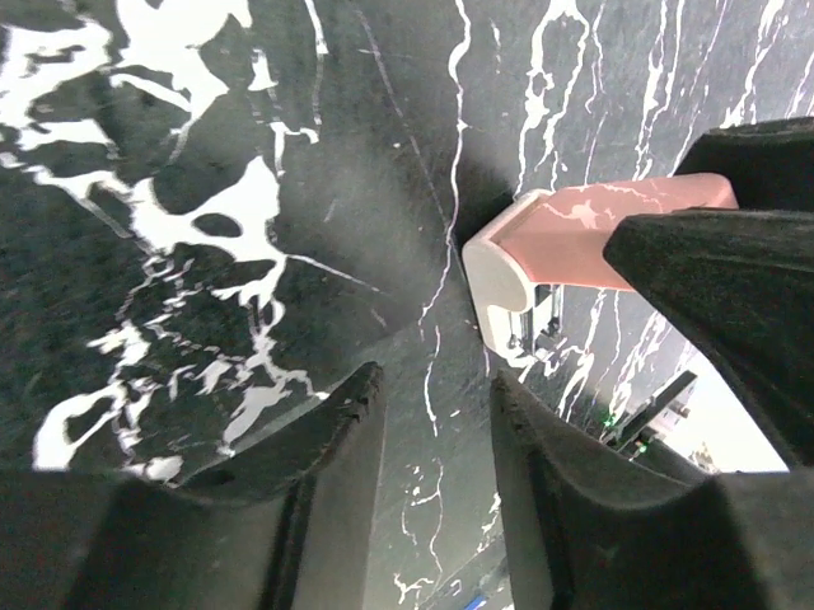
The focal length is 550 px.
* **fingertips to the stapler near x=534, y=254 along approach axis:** 1.8 cm
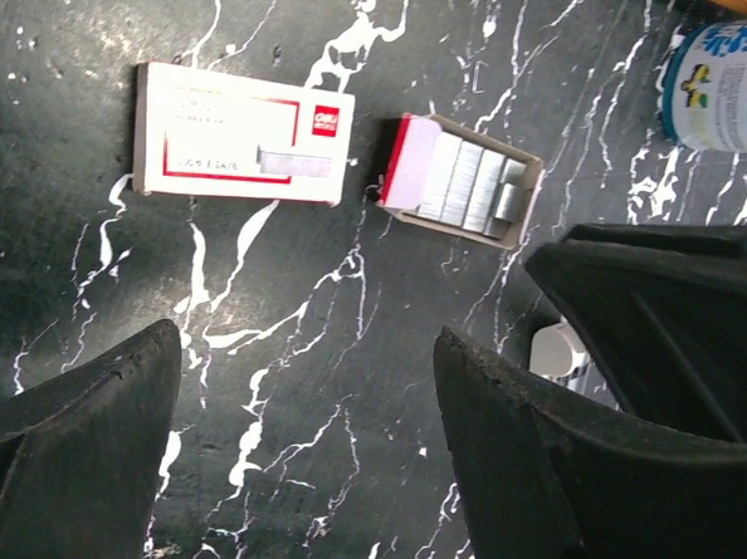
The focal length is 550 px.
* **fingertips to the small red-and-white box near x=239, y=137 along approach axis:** 5.8 cm
